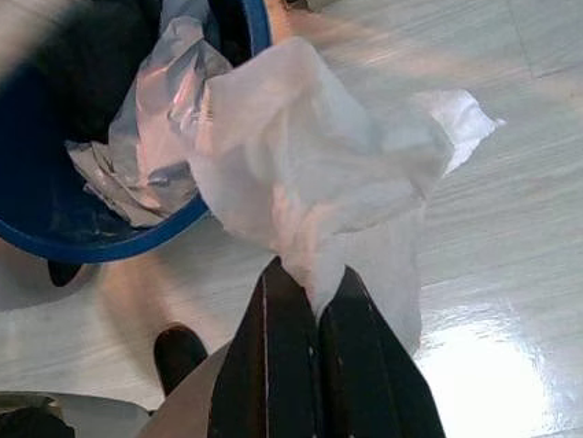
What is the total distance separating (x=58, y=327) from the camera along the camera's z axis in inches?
28.17

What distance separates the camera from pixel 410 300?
4.34 inches

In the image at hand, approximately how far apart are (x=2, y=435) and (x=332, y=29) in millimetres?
529

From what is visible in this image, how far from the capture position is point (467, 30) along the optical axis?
2.053 ft

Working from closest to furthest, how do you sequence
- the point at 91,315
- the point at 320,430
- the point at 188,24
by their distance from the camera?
the point at 320,430 → the point at 188,24 → the point at 91,315

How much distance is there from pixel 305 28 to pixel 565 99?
298 mm

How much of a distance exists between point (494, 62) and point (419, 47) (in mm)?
83

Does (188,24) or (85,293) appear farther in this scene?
(85,293)

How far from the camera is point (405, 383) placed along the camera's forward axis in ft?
0.243

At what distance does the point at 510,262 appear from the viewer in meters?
0.616

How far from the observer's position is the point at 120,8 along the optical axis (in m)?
0.504

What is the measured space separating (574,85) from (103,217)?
50.9 centimetres

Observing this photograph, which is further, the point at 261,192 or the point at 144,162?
the point at 144,162

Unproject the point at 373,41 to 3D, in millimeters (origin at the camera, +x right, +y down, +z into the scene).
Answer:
(95, -206, 644)

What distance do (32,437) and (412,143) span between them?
1.092ft

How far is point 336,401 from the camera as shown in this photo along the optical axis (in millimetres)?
70

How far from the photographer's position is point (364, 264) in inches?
3.86

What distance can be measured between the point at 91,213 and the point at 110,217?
18 mm

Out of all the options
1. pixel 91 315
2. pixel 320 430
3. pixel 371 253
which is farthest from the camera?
pixel 91 315

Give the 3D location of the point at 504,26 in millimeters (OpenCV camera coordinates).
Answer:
(234, -213, 619)

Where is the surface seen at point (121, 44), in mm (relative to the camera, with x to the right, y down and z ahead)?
(-164, -168, 520)

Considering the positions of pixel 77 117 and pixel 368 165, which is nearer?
pixel 368 165

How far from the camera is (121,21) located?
509mm
